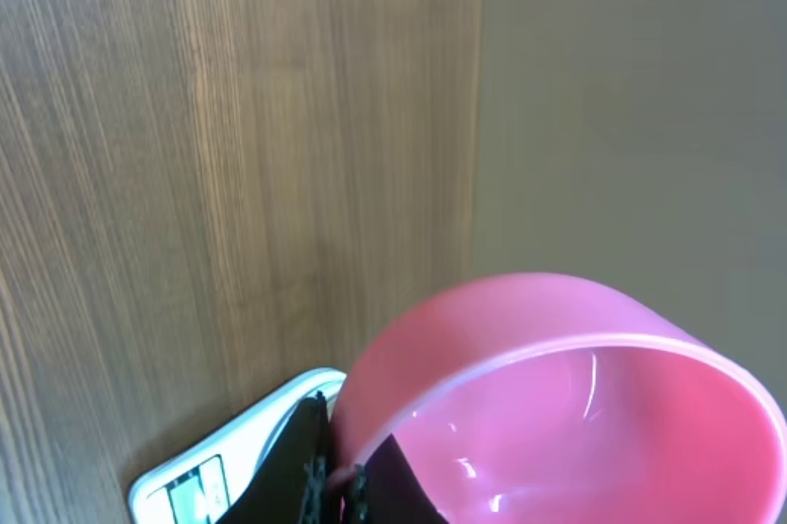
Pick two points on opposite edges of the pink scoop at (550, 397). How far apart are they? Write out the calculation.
True size ≈ 7.4 cm
Edges: (339, 396), (772, 400)
Size in pixels = √((772 − 339)² + (400 − 396)²) = 433 px
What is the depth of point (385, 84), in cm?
43.5
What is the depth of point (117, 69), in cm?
26.2
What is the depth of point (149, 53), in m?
0.273
